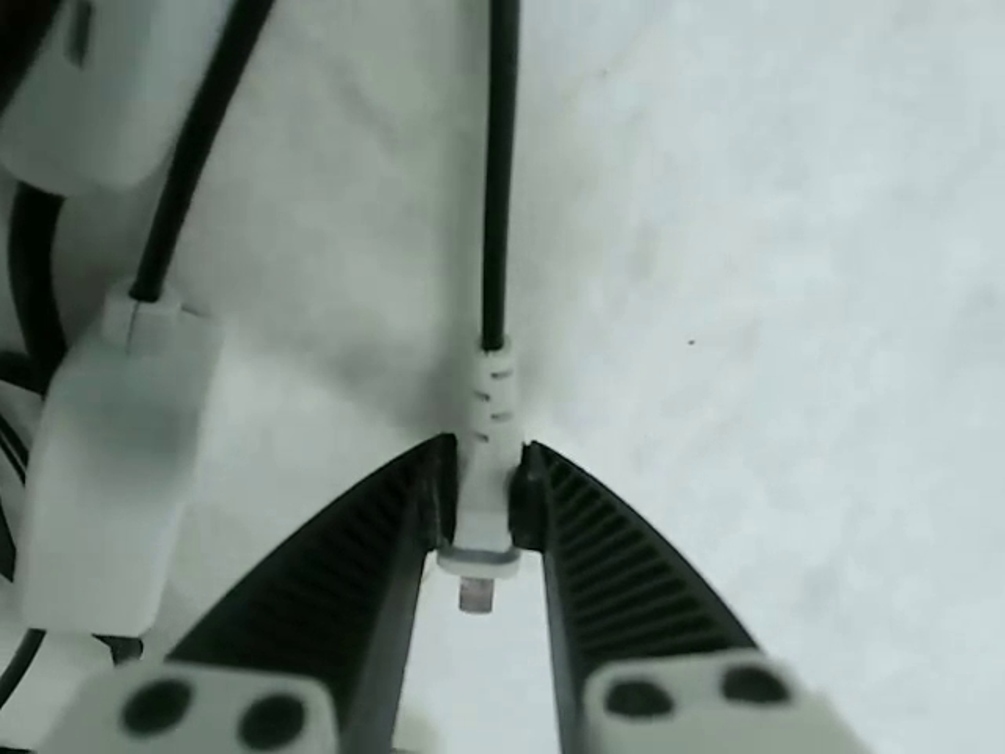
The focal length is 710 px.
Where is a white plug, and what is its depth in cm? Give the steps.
Location: (116, 443)
Edge pixels: (80, 631), (145, 304)
Size in the image = √((145 - 80)² + (631 - 304)²) = 333 px
Real size ≈ 5.4 cm
Distance = focal length × real size / size in the image = 710 × 5.4 / 333 = 11.5 cm
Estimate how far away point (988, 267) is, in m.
0.106
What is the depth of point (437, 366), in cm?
12.4
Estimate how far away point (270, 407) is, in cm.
13.2
